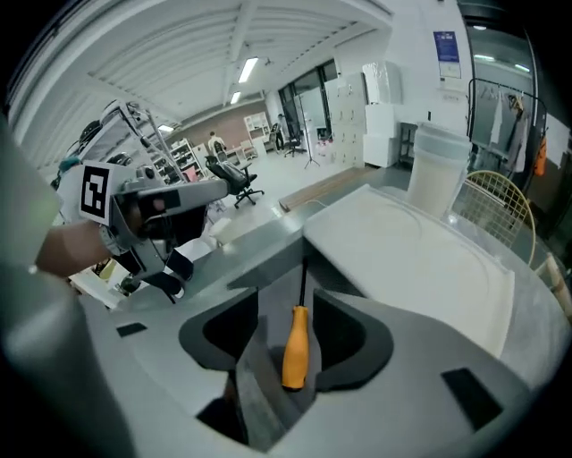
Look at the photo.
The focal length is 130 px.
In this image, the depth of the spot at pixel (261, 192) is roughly 2.89 m.
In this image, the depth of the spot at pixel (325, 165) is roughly 3.08 m.
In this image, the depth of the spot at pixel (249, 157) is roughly 5.74 m.
